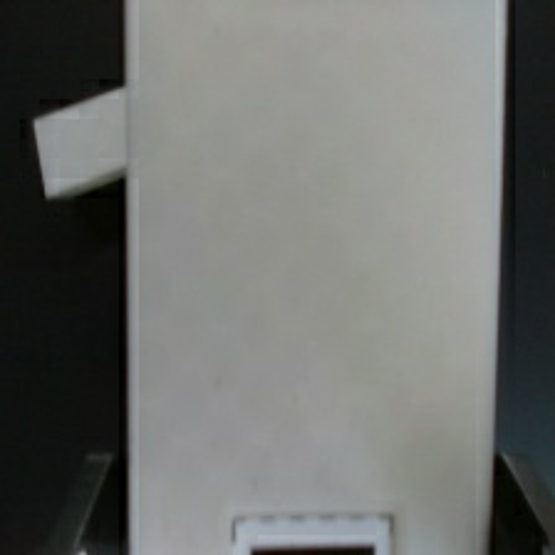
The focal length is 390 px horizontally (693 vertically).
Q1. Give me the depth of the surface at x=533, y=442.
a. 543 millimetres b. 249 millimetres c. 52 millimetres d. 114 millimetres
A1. b

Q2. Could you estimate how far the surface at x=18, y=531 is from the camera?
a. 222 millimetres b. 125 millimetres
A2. a

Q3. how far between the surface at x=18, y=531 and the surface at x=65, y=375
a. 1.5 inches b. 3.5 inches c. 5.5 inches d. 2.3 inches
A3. d

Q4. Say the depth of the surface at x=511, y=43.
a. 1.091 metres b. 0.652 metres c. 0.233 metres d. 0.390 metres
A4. c

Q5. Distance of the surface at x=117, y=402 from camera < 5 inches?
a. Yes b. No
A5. b

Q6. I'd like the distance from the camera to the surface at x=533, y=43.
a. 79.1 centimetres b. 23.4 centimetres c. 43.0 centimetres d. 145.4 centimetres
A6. b

